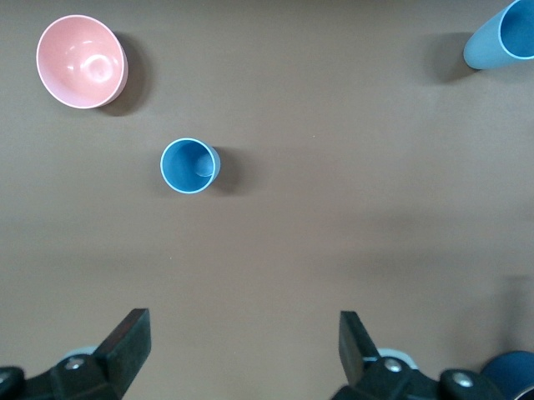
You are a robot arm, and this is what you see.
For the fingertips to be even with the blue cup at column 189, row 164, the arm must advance 40 cm.
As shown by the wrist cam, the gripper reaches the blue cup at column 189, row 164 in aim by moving up.
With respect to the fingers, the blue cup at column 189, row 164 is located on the left.
